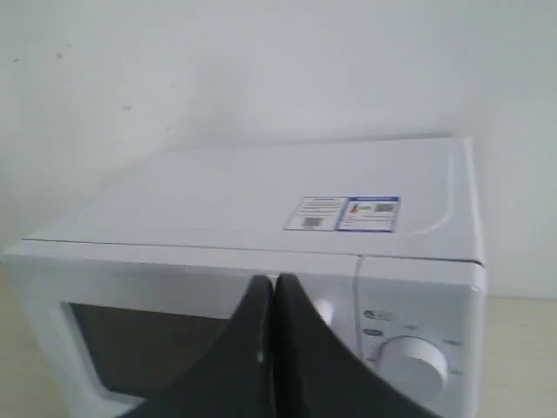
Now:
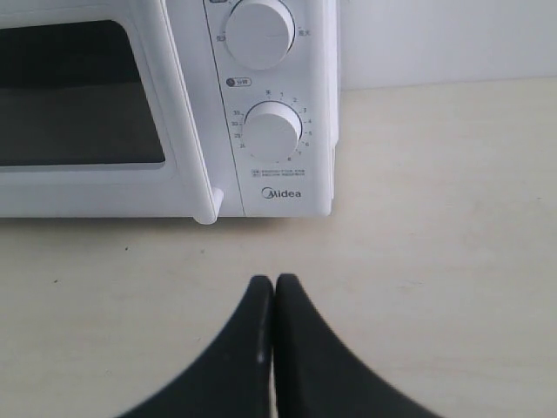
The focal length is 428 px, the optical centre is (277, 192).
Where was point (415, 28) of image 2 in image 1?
[550, 249]
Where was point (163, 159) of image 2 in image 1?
out of view
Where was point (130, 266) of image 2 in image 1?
out of view
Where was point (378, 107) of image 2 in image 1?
[509, 327]
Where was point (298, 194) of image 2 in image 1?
out of view
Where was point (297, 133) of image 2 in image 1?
out of view
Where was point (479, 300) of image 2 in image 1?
out of view
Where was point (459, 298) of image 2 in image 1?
out of view
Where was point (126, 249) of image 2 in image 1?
out of view
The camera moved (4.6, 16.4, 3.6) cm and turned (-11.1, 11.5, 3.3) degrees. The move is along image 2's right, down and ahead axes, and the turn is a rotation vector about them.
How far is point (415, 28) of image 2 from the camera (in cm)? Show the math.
Same point in image 1: (550, 249)
Lens distortion: small
Corrected for the turn = (550, 249) rotated by (11.1, -11.5, -3.3) degrees = (441, 152)
Disparity in y = 152 - 28 = 124 px
Pixels from centre = 152 - 192 = -40 px
Depth = (focal length * move down - pixels from centre * move ahead) / disparity = (428 * 16.4 - (-40) * 3.6) / 124 = (7019.2 - (-144)) / 124 = 7163.2 / 124 = 57.8 cm
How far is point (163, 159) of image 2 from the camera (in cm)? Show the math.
Same point in image 1: out of view, so can't triangulate
Depth by eye: about 39.0 cm
